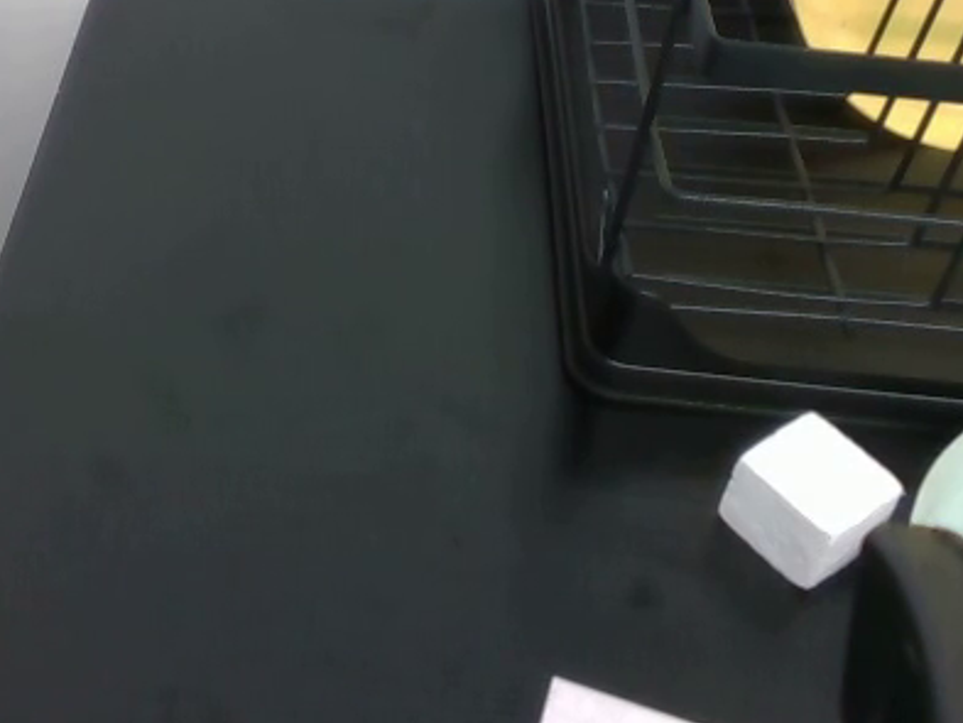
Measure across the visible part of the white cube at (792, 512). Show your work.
Real span ≈ 4.3 cm
Edges: (757, 553), (852, 444)
Span in pixels = √((852 − 757)² + (553 − 444)²) = 145 px
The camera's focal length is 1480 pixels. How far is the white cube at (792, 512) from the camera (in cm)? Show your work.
Distance from the camera = focal length × real span / span in pixels = 1480 × 4.3 / 145 = 43.9 cm
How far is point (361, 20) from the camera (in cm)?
66.6
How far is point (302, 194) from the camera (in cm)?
56.0
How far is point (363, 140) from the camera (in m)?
0.59
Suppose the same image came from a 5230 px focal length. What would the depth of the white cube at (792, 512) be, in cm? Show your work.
Distance from the camera = focal length × real span / span in pixels = 5230 × 4.3 / 145 = 155.1 cm
